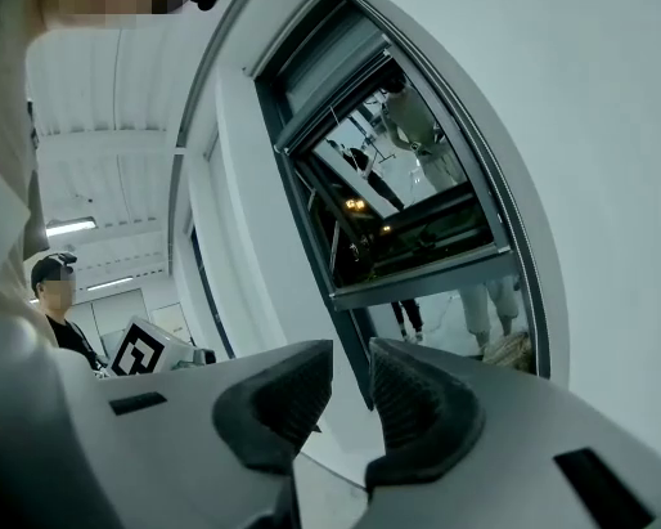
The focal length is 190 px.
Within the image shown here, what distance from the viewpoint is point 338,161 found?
1177 mm

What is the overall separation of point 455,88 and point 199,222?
1.75m

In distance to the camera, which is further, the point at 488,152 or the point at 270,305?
the point at 270,305

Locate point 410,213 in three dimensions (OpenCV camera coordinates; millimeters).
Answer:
(531, -338, 1196)

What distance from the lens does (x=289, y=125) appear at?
80.3cm

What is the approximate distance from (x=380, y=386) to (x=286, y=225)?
819mm

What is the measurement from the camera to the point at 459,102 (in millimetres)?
336

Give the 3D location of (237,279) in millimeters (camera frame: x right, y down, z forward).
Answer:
(-724, 126, 1464)

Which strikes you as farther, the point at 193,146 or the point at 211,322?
the point at 211,322

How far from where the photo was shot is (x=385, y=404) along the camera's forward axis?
0.09 metres

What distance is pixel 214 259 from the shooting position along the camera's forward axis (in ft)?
4.66

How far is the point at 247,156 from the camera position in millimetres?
786

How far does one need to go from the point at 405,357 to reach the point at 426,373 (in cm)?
1.4

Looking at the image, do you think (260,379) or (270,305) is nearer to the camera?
(260,379)

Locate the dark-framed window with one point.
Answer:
(417, 201)

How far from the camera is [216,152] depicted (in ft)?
4.45

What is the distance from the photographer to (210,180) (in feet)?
4.97

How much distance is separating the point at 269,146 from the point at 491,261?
1.08 m
